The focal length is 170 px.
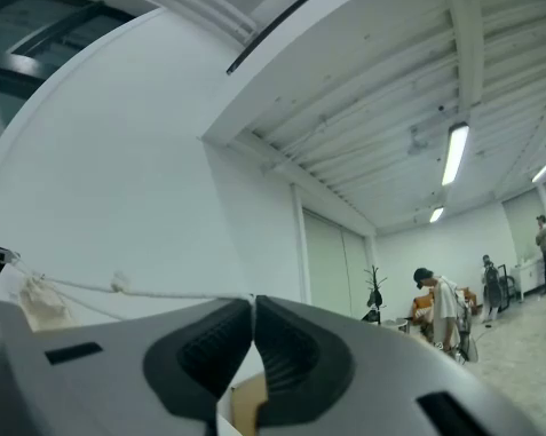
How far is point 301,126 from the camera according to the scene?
143.6 cm

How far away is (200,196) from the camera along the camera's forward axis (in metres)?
1.038

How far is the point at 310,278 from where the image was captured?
2.070m

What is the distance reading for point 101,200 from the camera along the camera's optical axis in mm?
589

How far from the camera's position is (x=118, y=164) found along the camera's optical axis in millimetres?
677

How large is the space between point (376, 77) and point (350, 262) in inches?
125.73

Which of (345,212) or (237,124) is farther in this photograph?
(345,212)

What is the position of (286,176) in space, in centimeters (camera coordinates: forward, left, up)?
(183.6, -15.3, 44.6)

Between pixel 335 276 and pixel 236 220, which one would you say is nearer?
pixel 236 220

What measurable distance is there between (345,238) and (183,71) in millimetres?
3700

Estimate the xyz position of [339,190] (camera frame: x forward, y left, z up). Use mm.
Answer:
(2648, -1059, 428)

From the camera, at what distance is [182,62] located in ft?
3.790

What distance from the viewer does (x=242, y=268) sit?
1.142 meters

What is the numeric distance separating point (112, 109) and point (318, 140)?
170.6 cm

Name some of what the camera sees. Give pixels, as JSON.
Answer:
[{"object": "bag", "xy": [44, 303]}, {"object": "hall", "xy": [444, 306]}]

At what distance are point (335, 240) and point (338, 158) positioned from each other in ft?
5.305

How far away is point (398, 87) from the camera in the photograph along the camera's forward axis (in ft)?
3.306
